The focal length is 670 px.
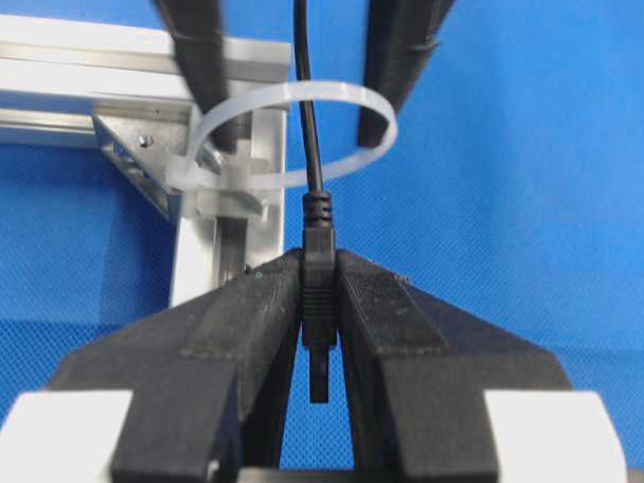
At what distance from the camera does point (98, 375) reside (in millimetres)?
72

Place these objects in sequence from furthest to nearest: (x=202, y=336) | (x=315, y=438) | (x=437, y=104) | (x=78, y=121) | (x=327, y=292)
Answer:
1. (x=437, y=104)
2. (x=78, y=121)
3. (x=315, y=438)
4. (x=327, y=292)
5. (x=202, y=336)

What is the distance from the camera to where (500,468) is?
6.1cm

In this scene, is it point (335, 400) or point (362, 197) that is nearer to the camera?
point (335, 400)

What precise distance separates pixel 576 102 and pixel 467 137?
5.4 centimetres

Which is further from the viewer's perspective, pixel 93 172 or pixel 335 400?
pixel 93 172

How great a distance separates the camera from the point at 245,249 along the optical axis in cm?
18.6

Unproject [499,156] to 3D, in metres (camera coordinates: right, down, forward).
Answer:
(0.066, -0.031, 0.249)

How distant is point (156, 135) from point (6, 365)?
7.8 cm

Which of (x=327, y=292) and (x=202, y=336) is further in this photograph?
(x=327, y=292)

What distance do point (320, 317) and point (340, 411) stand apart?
56 mm

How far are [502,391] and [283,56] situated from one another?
0.165m

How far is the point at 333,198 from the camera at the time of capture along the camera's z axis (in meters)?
0.228

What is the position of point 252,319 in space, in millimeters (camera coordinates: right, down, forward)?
(-10, 11, 94)

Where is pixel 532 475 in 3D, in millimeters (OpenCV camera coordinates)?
(19, 21, 61)

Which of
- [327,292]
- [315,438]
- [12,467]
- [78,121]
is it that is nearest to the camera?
[12,467]

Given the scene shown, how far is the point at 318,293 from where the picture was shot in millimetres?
145

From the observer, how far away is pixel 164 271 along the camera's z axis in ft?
0.671

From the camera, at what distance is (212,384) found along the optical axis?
0.071m

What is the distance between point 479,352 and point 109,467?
0.135 feet

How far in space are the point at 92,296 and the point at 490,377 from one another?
0.497ft

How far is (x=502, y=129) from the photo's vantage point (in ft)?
0.839

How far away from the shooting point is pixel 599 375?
21.2 cm
